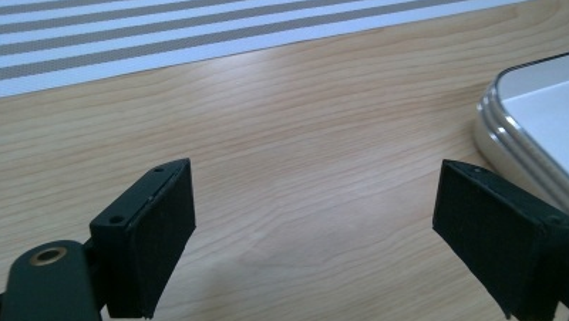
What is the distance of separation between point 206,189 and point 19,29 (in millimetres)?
178

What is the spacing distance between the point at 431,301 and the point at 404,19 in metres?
0.209

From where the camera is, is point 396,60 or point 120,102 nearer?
point 120,102

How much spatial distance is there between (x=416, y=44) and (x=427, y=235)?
0.487ft

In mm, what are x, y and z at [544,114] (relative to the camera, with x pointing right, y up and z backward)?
(160, 28, -187)

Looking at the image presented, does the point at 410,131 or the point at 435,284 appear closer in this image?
the point at 435,284

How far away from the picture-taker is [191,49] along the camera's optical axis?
8.03 inches

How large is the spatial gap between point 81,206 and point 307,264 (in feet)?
0.344

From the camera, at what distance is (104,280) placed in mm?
64

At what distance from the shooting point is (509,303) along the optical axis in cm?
6.8

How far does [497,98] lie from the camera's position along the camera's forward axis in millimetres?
154

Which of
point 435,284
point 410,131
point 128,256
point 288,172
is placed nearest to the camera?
point 128,256

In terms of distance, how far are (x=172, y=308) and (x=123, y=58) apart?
15.4 centimetres

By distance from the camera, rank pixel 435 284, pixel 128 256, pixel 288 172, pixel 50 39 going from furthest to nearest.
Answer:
pixel 50 39
pixel 288 172
pixel 435 284
pixel 128 256

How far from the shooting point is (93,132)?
0.162 meters

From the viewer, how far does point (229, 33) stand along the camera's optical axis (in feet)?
0.708

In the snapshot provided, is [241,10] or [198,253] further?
[241,10]

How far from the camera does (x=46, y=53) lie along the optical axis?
192 mm

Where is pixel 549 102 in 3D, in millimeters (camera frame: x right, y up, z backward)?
(167, 36, -191)

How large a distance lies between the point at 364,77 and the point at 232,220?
127 mm

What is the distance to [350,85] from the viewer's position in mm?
196

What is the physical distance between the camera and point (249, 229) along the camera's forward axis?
0.459 feet

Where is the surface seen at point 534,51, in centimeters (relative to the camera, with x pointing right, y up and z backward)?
(19.1, 8.3, -23.2)
